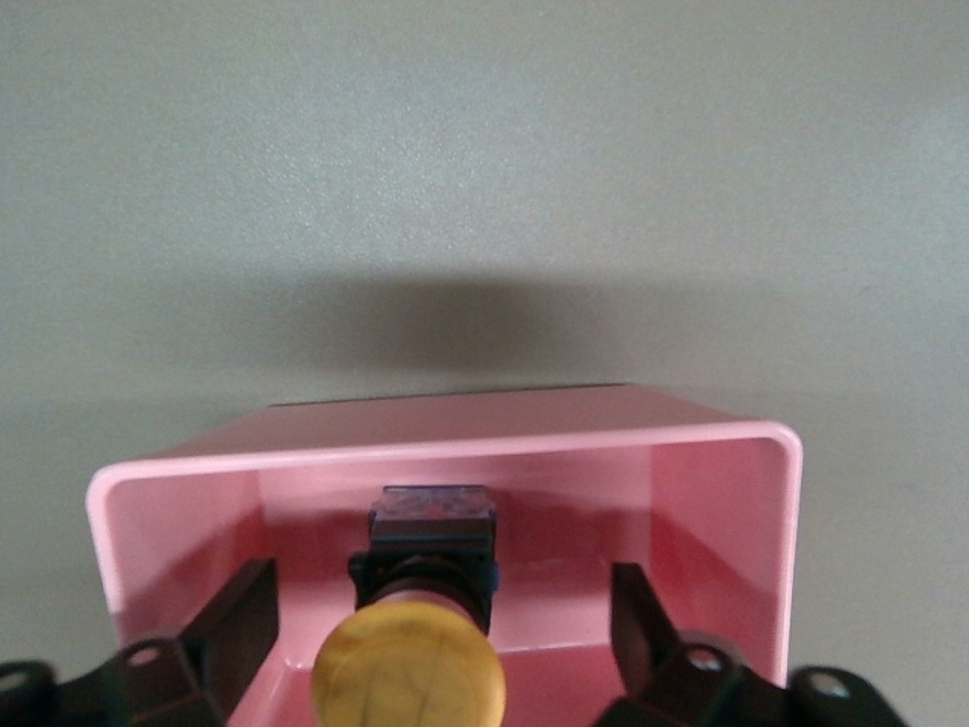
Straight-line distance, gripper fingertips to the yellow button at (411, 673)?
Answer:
about 5.5 centimetres
